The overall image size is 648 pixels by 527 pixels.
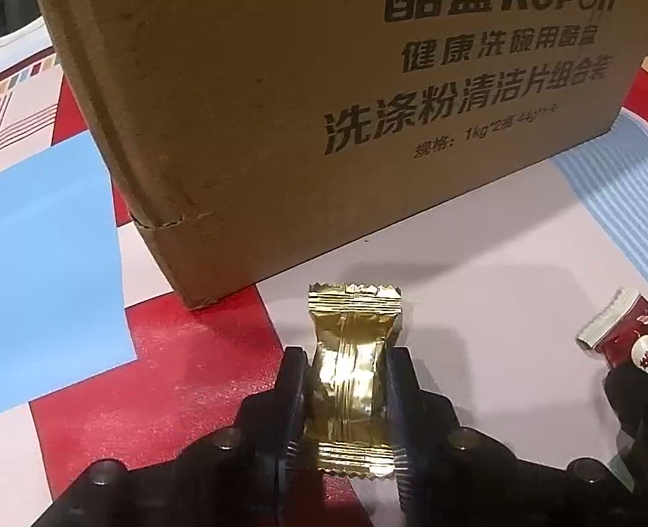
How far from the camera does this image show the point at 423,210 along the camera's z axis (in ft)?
0.512

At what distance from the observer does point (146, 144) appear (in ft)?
0.260

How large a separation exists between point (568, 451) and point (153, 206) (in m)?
0.140

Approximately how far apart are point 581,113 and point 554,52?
57mm

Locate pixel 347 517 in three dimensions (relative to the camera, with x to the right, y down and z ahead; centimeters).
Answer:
(0.6, 7.2, 10.3)

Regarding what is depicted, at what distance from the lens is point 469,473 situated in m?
0.069

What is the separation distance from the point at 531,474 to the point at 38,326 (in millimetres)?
170

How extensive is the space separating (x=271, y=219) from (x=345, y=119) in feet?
0.116

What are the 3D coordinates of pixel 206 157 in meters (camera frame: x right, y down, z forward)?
(-0.027, -0.024, 0.090)

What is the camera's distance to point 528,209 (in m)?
0.160

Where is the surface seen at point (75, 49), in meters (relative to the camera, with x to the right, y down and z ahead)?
(-0.045, -0.038, 0.058)

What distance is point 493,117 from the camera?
0.415ft

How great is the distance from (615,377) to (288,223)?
11.8 centimetres

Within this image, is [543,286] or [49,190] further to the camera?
[49,190]

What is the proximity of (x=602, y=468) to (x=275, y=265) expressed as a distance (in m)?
0.110

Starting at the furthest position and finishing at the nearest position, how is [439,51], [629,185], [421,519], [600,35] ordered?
[629,185] > [600,35] > [439,51] > [421,519]

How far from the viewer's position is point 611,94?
153 millimetres

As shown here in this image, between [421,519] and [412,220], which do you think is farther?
[412,220]

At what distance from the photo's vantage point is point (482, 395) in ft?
0.394

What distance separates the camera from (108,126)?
7.3 cm

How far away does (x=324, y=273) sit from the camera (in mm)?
144

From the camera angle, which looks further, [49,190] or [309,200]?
[49,190]

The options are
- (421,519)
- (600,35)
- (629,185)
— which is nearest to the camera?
(421,519)
